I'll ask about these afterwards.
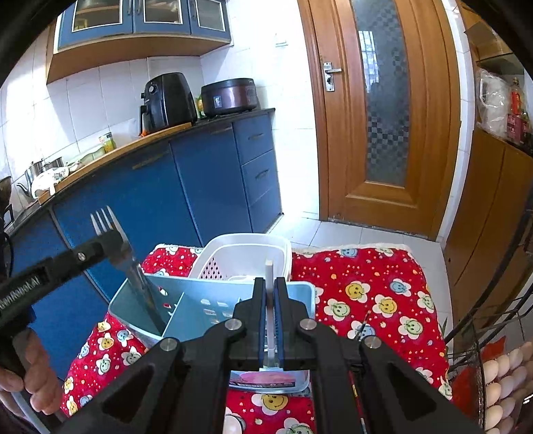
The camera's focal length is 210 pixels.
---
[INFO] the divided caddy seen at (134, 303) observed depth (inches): 7
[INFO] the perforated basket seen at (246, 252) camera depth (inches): 13
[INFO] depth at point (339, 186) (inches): 51
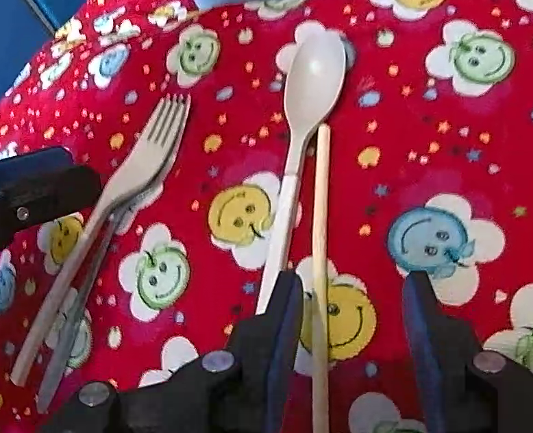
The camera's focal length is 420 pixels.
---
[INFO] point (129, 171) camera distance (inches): 8
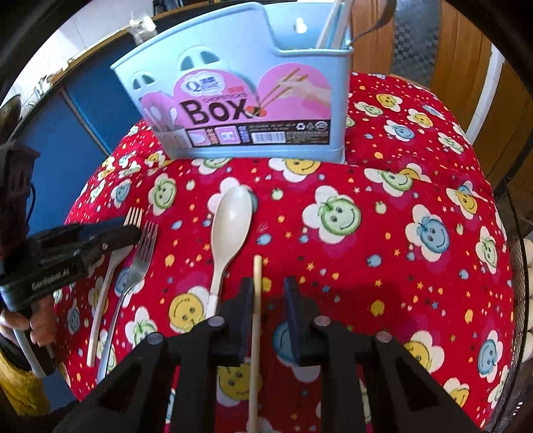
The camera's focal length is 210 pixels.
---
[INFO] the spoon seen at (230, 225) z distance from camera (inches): 6
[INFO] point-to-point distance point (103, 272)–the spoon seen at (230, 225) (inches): 6
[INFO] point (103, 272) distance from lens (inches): 6
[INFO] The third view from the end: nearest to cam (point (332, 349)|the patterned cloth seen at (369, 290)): point (332, 349)
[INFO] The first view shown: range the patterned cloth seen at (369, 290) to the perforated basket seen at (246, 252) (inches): 8
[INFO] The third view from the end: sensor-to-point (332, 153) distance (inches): 47
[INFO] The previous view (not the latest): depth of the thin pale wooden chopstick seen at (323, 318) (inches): 5
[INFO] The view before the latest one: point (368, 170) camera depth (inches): 6
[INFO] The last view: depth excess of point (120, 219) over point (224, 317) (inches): 3
